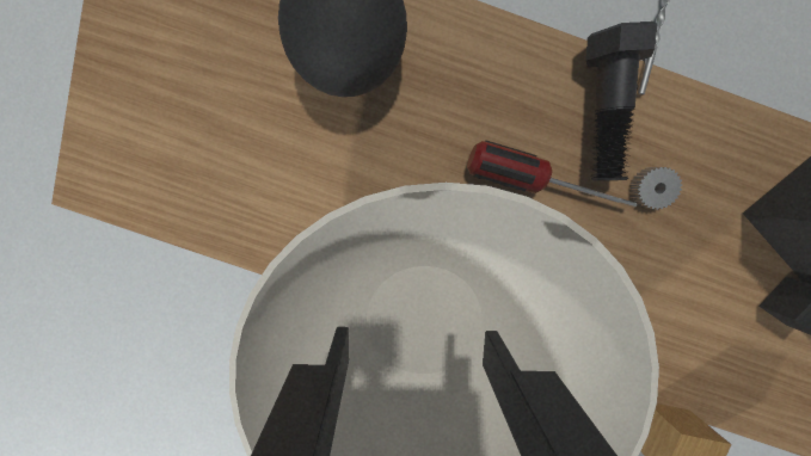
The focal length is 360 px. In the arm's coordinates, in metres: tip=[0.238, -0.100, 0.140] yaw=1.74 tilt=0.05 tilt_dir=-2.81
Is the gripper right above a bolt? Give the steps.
Bolt: pixel (616, 90)
Spot straight below the gripper: (408, 285)
Offset right in the image ≈ 0.110 m
Offset up in the image ≈ 0.121 m
Image right, in the arm's axes = (cos(yaw), sin(yaw)) = (cos(1.74), sin(1.74)) = (-0.168, 0.986)
Image up, in the arm's axes = (-sin(yaw), cos(yaw)) = (-0.986, -0.168)
Move = offset right × image right + offset up × image up = 0.110 × (-0.168, 0.986) + 0.121 × (-0.986, -0.168) = (-0.138, 0.088) m
New position = tip + move = (0.238, -0.100) + (-0.138, 0.088) = (0.100, -0.012) m
Length of the move = √((-0.138)² + 0.088²) = 0.164 m
Lined up (within 0.02 m)? 0.164 ≥ 0.02, so no
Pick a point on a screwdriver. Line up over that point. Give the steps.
Screwdriver: pixel (520, 171)
Spot straight below the gripper: (408, 285)
Offset right in the image ≈ 0.062 m
Offset up in the image ≈ 0.077 m
Image right, in the arm's axes = (cos(yaw), sin(yaw)) = (cos(1.74), sin(1.74)) = (-0.168, 0.986)
Image up, in the arm's axes = (-sin(yaw), cos(yaw)) = (-0.986, -0.168)
Move = offset right × image right + offset up × image up = 0.062 × (-0.168, 0.986) + 0.077 × (-0.986, -0.168) = (-0.086, 0.048) m
New position = tip + move = (0.238, -0.100) + (-0.086, 0.048) = (0.152, -0.052) m
Length of the move = √((-0.086)² + 0.048²) = 0.098 m
Lined up before moving (within 0.02 m)? 0.098 ≥ 0.02, so no
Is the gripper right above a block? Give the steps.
Block: pixel (684, 447)
Spot straight below the gripper: (408, 285)
Offset right in the image ≈ 0.177 m
Offset up in the image ≈ -0.093 m
Image right, in the arm's axes = (cos(yaw), sin(yaw)) = (cos(1.74), sin(1.74)) = (-0.168, 0.986)
Image up, in the arm's axes = (-sin(yaw), cos(yaw)) = (-0.986, -0.168)
Move = offset right × image right + offset up × image up = 0.177 × (-0.168, 0.986) + (-0.093) × (-0.986, -0.168) = (0.062, 0.190) m
New position = tip + move = (0.238, -0.100) + (0.062, 0.190) = (0.300, 0.090) m
Length of the move = √(0.062² + 0.190²) = 0.200 m
Lined up (within 0.02 m)? 0.200 ≥ 0.02, so no
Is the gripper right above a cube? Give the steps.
Cube: pixel (791, 303)
Spot straight below the gripper: (408, 285)
Offset right in the image ≈ 0.239 m
Offset up in the image ≈ -0.002 m
Image right, in the arm's axes = (cos(yaw), sin(yaw)) = (cos(1.74), sin(1.74)) = (-0.168, 0.986)
Image up, in the arm's axes = (-sin(yaw), cos(yaw)) = (-0.986, -0.168)
Move = offset right × image right + offset up × image up = 0.239 × (-0.168, 0.986) + (-0.002) × (-0.986, -0.168) = (-0.038, 0.236) m
New position = tip + move = (0.238, -0.100) + (-0.038, 0.236) = (0.200, 0.136) m
Length of the move = √((-0.038)² + 0.236²) = 0.239 m
Lined up (within 0.02 m)? 0.239 ≥ 0.02, so no
